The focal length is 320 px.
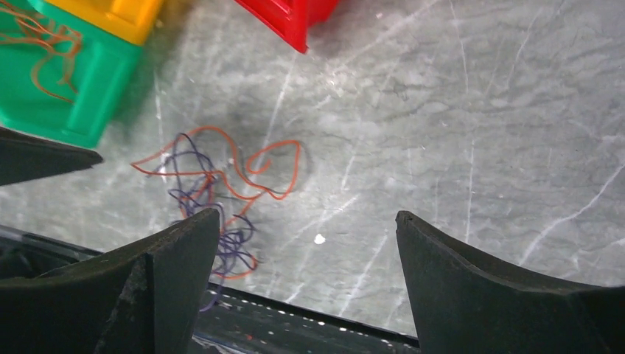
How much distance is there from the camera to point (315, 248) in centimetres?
28.3

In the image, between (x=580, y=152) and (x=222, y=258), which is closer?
(x=580, y=152)

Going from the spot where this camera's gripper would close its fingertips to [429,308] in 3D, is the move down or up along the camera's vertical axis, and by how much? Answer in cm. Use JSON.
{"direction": "down", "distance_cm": 2.5}

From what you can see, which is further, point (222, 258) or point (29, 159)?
point (222, 258)

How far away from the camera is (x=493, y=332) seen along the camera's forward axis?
6.6cm

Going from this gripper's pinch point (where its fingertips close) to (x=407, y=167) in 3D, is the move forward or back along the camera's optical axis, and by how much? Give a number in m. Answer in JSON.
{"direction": "forward", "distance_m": 0.091}

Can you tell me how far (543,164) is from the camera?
0.209 meters

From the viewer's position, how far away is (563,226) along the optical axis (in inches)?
8.34

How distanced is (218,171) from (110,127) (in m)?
0.143

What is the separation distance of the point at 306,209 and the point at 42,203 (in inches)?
14.92

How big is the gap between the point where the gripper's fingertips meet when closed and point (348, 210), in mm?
120

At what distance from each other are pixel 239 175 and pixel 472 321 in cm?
24.8

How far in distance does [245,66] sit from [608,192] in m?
0.275

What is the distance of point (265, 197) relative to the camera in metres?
0.290

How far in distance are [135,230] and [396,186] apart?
0.976 feet

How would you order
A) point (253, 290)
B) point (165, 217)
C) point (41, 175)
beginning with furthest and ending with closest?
point (165, 217) > point (253, 290) > point (41, 175)

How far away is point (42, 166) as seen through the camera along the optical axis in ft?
0.687

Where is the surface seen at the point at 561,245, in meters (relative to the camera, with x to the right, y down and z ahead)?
(0.165, 0.048, 0.215)

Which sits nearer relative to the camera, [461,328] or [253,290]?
[461,328]

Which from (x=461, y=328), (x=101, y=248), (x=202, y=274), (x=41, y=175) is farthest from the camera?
(x=101, y=248)

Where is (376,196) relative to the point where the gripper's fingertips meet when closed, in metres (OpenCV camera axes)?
(0.052, -0.002, 0.104)

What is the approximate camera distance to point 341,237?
0.891 feet

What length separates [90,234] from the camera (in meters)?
0.393

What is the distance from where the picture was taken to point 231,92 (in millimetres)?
280

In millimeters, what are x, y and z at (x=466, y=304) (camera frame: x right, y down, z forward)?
(36, 32, 78)

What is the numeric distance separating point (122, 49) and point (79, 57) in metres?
0.106

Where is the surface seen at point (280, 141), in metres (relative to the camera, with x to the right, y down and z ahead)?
(-0.032, -0.029, 0.273)
